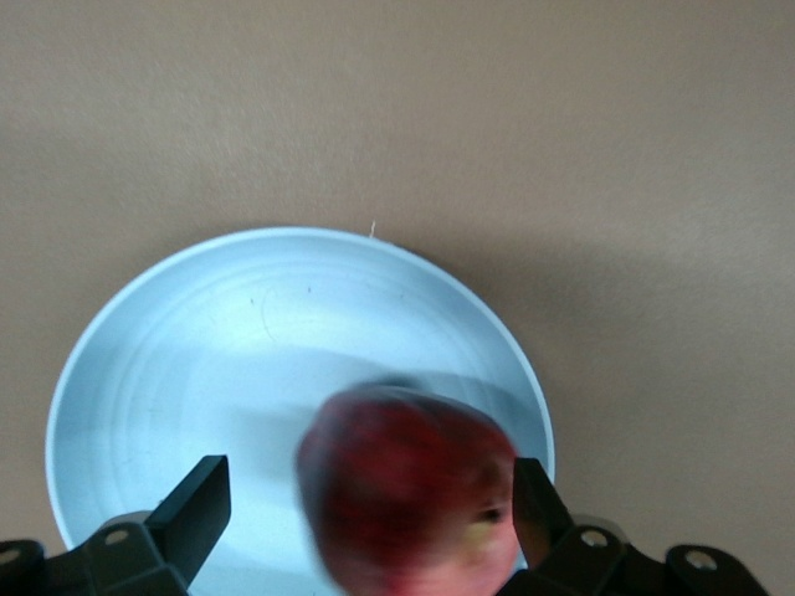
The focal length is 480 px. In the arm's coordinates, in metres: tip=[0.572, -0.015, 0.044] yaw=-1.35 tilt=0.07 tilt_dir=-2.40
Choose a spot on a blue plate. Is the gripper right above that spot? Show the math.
Blue plate: pixel (185, 360)
Spot straight below the gripper: (371, 485)
Error right in the image ≈ -0.074 m
Error up in the image ≈ 0.036 m
Image right, in the arm's axes = (cos(yaw), sin(yaw)) = (cos(-1.35), sin(-1.35)) = (0.219, -0.976)
Image up, in the arm's axes = (-sin(yaw), cos(yaw)) = (0.976, 0.219)
Move = error right × image right + error up × image up = -0.074 × (0.219, -0.976) + 0.036 × (0.976, 0.219) = (0.019, 0.080) m
Target = tip + move = (0.572, -0.015) + (0.019, 0.080) = (0.591, 0.065) m
Distance to move = √(0.019² + 0.080²) = 0.082 m
Lined up (within 0.02 m)? 0.082 ≥ 0.02, so no
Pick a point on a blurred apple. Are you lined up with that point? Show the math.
Blurred apple: pixel (409, 491)
Spot straight below the gripper: (371, 485)
Error right in the image ≈ 0.012 m
Error up in the image ≈ 0.008 m
Image right, in the arm's axes = (cos(yaw), sin(yaw)) = (cos(-1.35), sin(-1.35)) = (0.219, -0.976)
Image up, in the arm's axes = (-sin(yaw), cos(yaw)) = (0.976, 0.219)
Move = error right × image right + error up × image up = 0.012 × (0.219, -0.976) + 0.008 × (0.976, 0.219) = (0.010, -0.010) m
Target = tip + move = (0.572, -0.015) + (0.010, -0.010) = (0.582, -0.025) m
Distance to move = √(0.010² + (-0.010)²) = 0.014 m
Lined up (within 0.02 m)? 0.014 < 0.02, so yes
